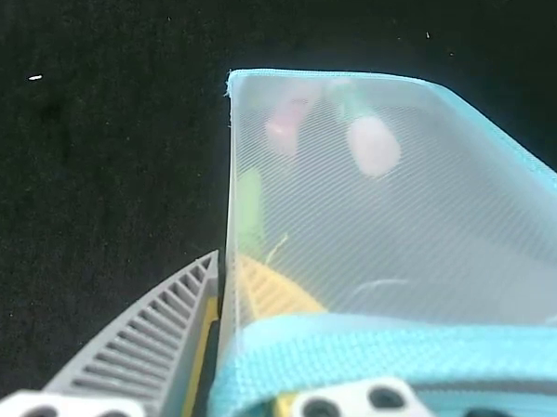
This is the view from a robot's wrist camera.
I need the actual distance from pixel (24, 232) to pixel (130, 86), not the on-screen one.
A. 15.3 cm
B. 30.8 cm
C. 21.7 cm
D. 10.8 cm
D
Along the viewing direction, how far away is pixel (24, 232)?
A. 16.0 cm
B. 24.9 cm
B
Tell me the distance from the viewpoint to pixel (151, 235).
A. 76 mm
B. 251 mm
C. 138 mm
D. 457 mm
B
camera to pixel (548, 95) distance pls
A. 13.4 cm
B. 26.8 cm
B
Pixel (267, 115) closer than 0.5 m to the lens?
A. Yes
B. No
A
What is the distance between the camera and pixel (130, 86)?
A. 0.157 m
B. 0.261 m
B
